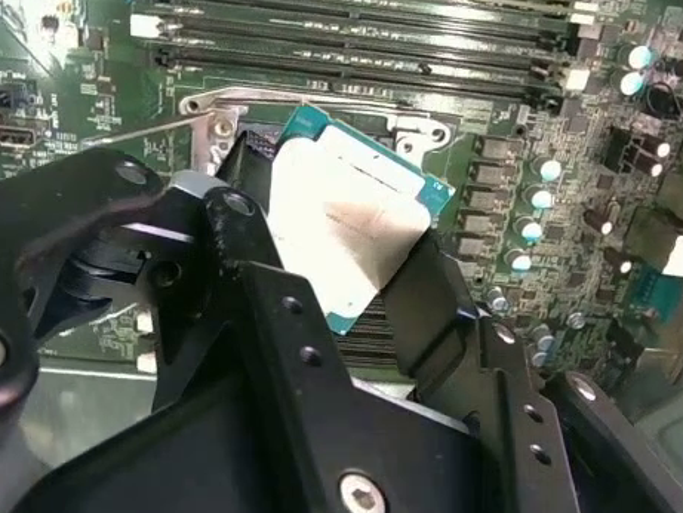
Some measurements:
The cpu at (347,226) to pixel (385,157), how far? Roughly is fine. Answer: roughly 0.02m
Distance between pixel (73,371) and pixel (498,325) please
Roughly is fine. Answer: roughly 0.20m
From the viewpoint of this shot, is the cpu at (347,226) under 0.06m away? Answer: no
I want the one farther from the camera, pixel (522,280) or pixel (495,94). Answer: pixel (522,280)
